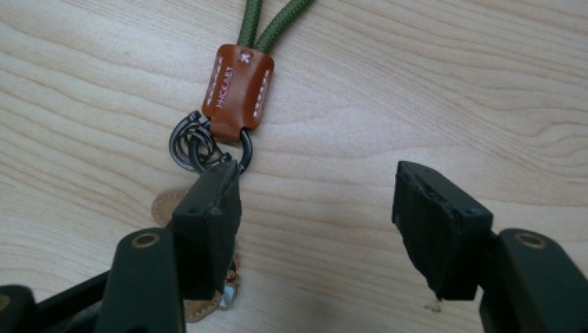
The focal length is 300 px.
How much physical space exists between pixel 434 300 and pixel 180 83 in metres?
0.152

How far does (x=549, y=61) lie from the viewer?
0.467ft

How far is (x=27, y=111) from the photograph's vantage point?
13.5 centimetres

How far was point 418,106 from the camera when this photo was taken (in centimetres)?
14.0

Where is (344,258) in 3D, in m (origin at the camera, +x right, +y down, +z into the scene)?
(0.023, 0.042, 0.136)

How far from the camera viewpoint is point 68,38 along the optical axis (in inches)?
5.36

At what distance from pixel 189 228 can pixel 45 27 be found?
136mm

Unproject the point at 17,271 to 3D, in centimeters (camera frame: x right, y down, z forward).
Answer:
(-12.2, 4.6, 13.2)

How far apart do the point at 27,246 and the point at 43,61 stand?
0.083m

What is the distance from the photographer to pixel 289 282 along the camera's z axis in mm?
135

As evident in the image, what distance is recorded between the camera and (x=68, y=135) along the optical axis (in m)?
0.135

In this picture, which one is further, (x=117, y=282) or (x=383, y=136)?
(x=383, y=136)

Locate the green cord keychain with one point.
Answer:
(237, 90)

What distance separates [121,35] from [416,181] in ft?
0.460

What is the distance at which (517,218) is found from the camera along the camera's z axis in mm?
139

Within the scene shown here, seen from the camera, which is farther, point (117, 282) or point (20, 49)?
point (20, 49)

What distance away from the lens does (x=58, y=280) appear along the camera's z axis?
13.3 centimetres

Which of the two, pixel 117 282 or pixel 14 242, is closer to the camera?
pixel 117 282
